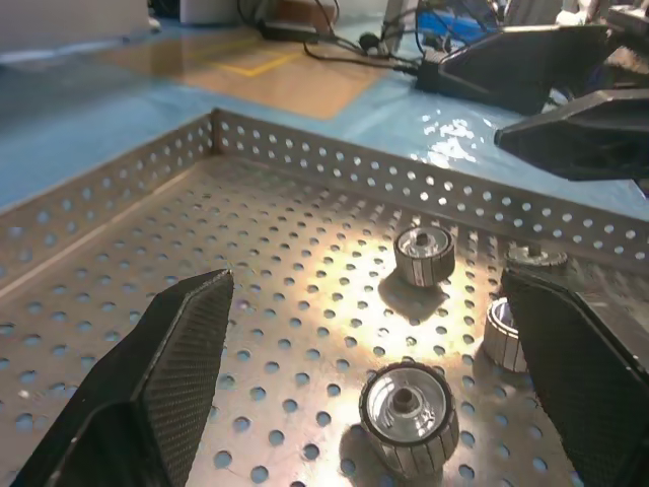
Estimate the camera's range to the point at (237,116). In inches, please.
13.1 inches, roughly.
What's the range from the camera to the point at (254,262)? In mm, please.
Estimated at 239 millimeters.
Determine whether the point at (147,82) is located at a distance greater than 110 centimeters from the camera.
no
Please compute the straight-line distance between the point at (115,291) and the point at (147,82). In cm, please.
Straight line: 37.5 centimeters.
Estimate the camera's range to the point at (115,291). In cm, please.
20.2 centimeters, roughly.
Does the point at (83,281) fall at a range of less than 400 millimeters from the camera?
yes
